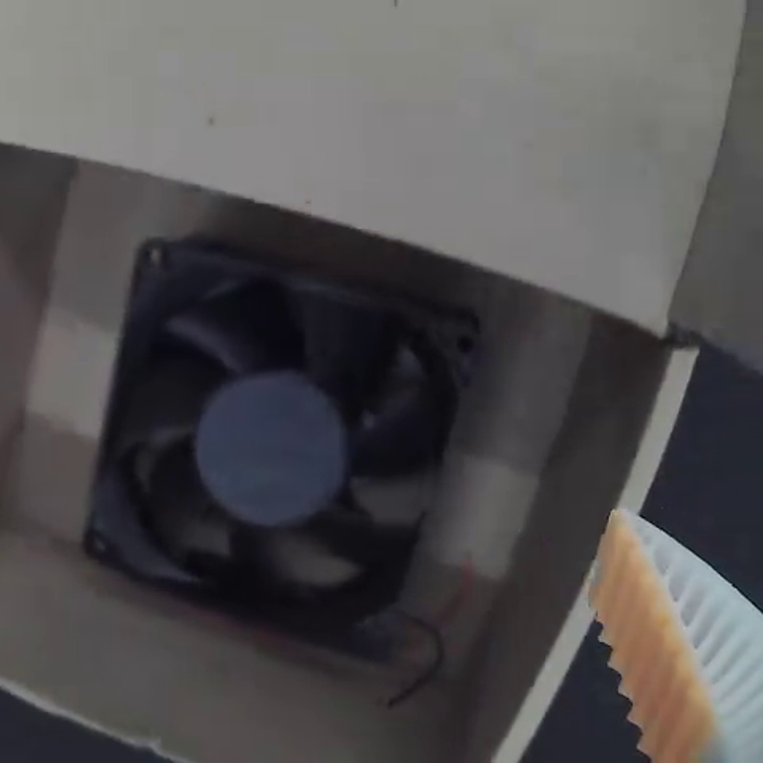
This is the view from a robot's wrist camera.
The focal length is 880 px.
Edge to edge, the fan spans 9.2cm.
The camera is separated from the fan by 23.7cm.
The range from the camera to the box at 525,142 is 14.7cm.
